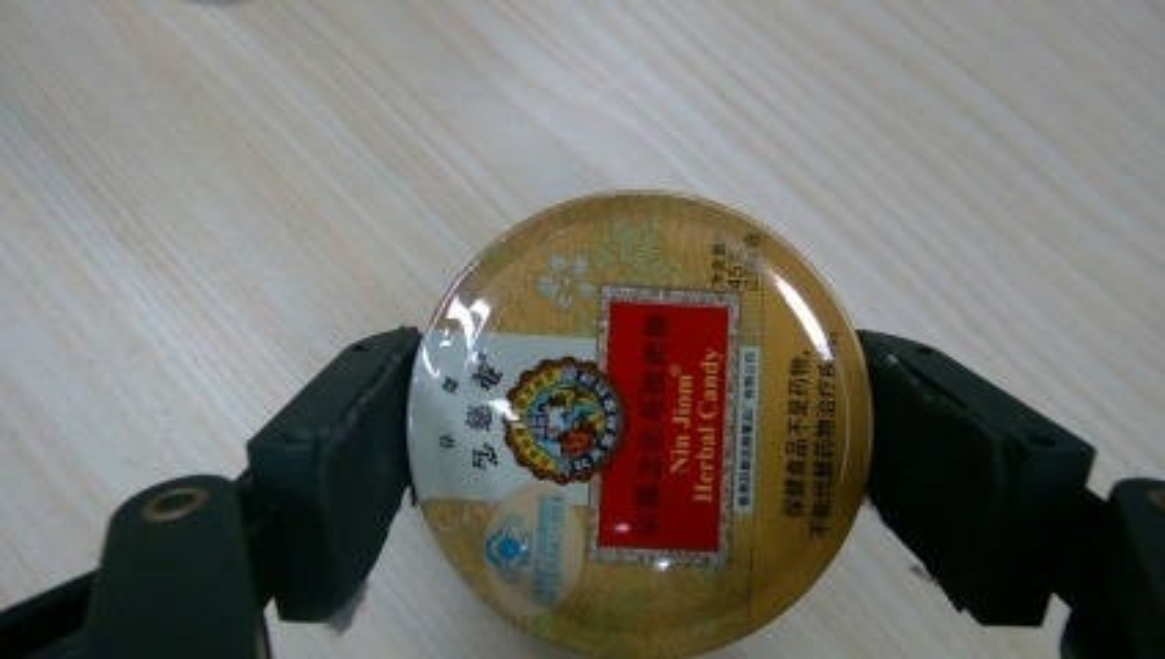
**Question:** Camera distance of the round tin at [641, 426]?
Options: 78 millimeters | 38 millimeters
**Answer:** 78 millimeters

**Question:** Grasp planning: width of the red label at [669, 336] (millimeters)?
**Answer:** 13 millimeters

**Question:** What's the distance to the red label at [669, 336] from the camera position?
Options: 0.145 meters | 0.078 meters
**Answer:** 0.078 meters

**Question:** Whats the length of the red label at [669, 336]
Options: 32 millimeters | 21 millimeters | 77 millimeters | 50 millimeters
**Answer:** 32 millimeters

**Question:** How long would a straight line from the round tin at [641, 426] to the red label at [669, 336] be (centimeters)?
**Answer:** 1.2 centimeters

